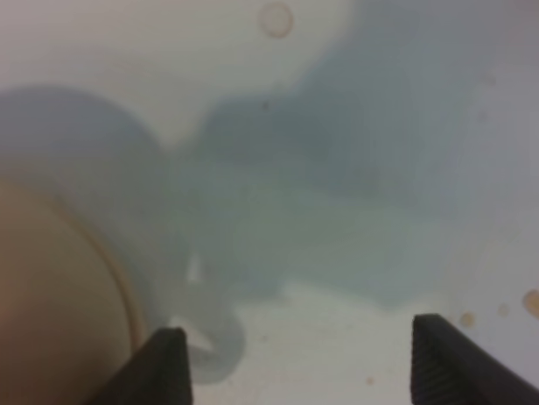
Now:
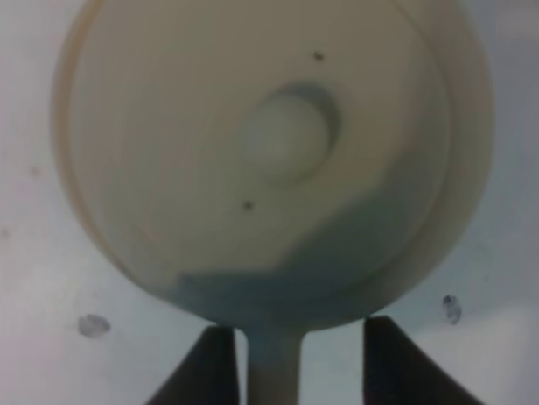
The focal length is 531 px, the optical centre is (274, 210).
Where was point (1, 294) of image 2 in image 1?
out of view
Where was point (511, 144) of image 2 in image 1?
[198, 259]
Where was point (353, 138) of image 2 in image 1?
[26, 332]
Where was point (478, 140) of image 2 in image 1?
[157, 274]
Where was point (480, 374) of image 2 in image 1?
out of view
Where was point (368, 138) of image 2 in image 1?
[40, 325]
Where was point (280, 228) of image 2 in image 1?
out of view
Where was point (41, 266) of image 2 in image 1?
out of view
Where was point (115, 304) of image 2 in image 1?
out of view
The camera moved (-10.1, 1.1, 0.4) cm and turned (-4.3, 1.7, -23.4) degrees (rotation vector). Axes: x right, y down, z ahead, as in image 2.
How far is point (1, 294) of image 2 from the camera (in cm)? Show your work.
In image 1: out of view, so can't triangulate
Depth by eye: about 16.0 cm
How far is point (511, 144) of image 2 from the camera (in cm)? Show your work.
In image 1: (198, 259)
Lens distortion: small
Without the rotation = (198, 259) rotated by (4.3, -1.7, 23.4) degrees = (177, 183)
Shift in x = 177 - 511 = -334 px
Pixels from centre = 177 - 274 = -97 px
Depth = (focal length * move right - pixels from centre * move ahead) / shift = (531 * (-10.1) - (-97) * 0.4) / (-334) = (-5363.1 - (-38.8)) / (-334) = -5324.3 / (-334) = 15.9 cm
